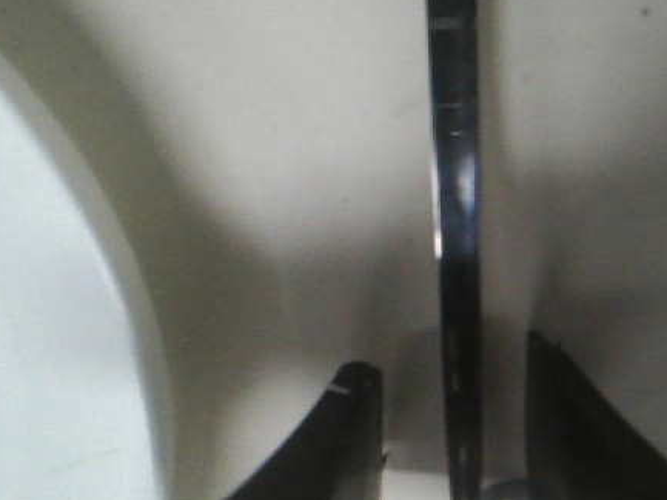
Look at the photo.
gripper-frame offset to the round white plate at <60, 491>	left by 7.1 cm, down by 2.4 cm, forward by 1.1 cm
